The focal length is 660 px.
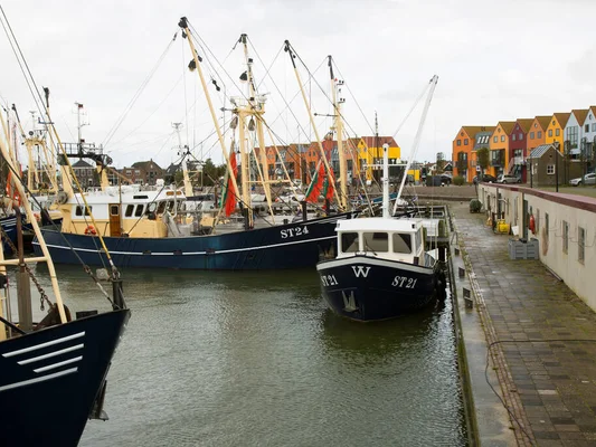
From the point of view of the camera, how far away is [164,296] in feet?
80.5

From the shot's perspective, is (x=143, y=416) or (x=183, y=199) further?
(x=183, y=199)

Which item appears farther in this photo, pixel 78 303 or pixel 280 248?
pixel 280 248

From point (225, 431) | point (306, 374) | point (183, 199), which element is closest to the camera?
point (225, 431)

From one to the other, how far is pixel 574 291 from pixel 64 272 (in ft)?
80.6

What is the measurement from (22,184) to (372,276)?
360 inches

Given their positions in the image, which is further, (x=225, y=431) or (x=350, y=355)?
(x=350, y=355)

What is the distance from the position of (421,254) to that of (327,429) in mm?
8712

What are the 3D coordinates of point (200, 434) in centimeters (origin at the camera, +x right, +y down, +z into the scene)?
(-163, 354, 1101)

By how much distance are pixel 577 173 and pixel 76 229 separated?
51303 millimetres

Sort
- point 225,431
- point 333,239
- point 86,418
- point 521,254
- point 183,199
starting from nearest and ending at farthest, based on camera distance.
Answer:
point 86,418 → point 225,431 → point 521,254 → point 333,239 → point 183,199

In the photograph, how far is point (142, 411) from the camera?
480 inches

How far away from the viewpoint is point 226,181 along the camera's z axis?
30.7m

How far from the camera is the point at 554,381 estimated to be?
31.7ft

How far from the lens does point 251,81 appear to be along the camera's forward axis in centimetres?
3112

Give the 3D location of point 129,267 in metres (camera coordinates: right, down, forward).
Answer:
(-8.27, 2.16, 32.09)

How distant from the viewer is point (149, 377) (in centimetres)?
1433

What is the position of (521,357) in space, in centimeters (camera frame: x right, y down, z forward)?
(377, 225, 1104)

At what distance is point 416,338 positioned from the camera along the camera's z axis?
16628 mm

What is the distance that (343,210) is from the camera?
3381 centimetres

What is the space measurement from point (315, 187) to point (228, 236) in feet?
36.6

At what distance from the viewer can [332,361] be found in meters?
15.0

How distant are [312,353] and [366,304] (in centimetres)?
229
